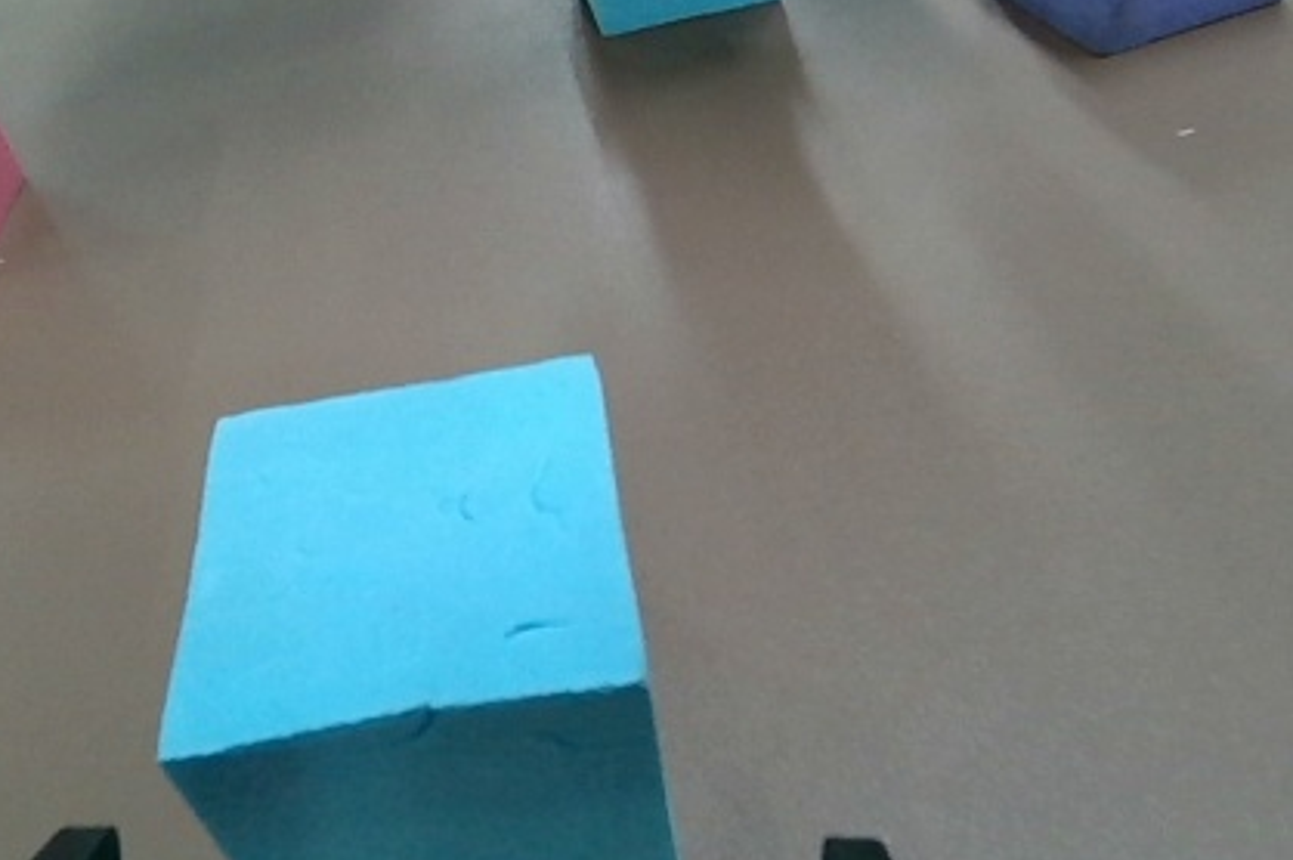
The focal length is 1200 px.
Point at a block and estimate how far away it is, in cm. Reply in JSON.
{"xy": [416, 657], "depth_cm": 14.7}
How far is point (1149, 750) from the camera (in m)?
0.186
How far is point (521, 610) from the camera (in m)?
0.149
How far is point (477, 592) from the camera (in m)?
0.153
